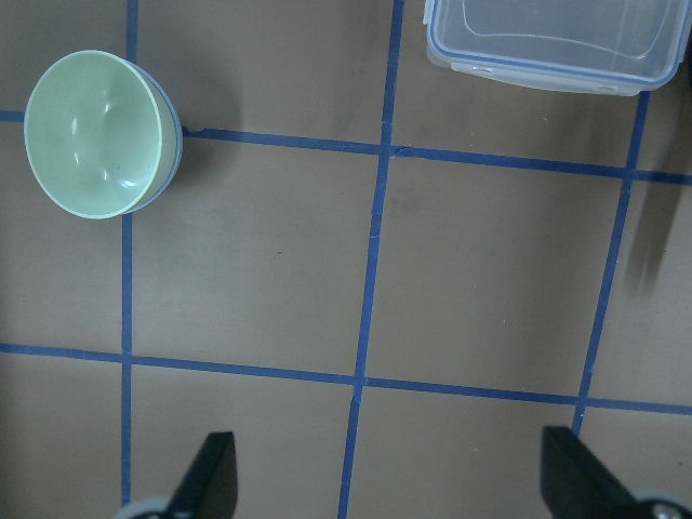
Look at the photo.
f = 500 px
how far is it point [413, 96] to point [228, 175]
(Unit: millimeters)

I'd say 193 millimeters.

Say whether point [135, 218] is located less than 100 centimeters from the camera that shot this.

Yes.

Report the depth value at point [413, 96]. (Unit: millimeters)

Roughly 474 millimeters from the viewpoint.

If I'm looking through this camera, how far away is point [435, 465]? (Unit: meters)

Roughly 0.550 meters from the viewpoint.

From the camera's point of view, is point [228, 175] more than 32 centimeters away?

Yes.

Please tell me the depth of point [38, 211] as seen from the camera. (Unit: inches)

19.9 inches.

